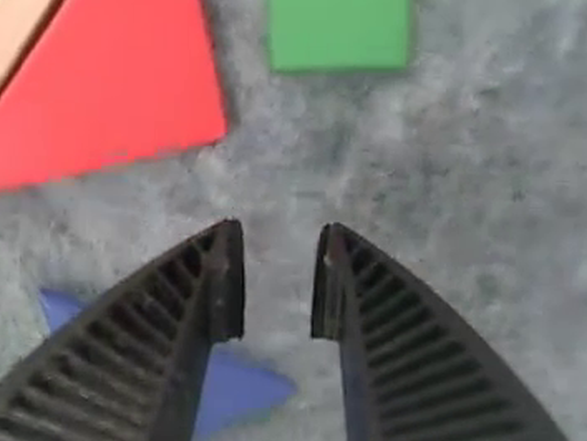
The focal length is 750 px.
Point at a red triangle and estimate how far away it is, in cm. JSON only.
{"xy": [115, 87], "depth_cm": 17.6}
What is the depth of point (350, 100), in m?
0.199
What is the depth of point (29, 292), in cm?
18.3
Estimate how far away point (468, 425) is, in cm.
8.7
